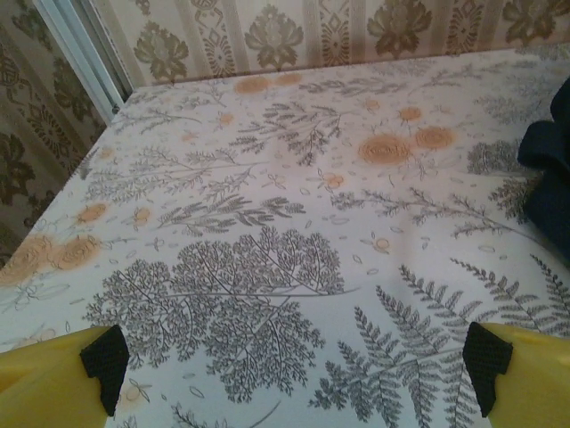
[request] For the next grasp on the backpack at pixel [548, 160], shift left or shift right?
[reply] Right.
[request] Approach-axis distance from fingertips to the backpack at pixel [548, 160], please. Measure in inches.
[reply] 4.6 inches.
